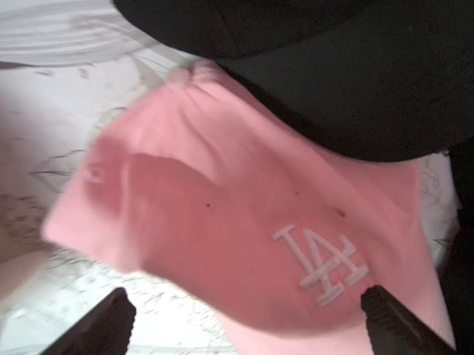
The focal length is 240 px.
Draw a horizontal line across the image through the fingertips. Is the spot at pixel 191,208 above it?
yes
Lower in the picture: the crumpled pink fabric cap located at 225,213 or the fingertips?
the fingertips
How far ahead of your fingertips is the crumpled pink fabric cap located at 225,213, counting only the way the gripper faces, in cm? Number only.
4.4
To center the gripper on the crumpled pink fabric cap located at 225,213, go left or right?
left
